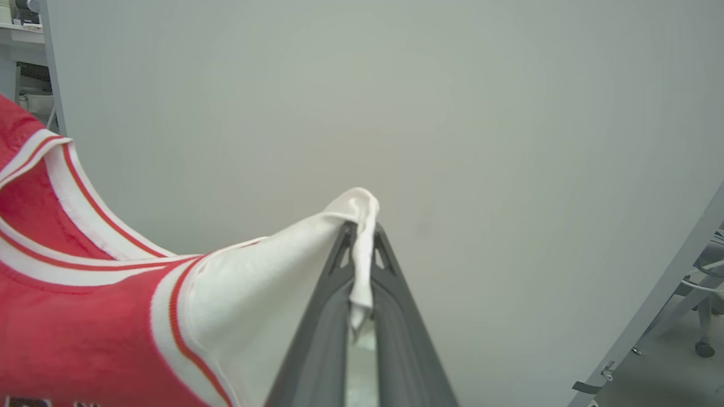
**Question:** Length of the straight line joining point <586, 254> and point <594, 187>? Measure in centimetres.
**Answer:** It comes to 10.5cm.

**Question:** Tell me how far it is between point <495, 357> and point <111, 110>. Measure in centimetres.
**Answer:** My estimate is 89.7cm.

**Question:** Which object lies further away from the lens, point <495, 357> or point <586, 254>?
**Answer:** Point <495, 357> is farther.

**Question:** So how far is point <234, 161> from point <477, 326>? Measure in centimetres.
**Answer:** Looks like 53.4cm.

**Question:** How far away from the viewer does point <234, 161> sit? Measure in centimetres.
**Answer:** Depth: 54.5cm.

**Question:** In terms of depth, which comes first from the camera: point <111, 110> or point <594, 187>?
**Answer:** The closer one is point <594, 187>.

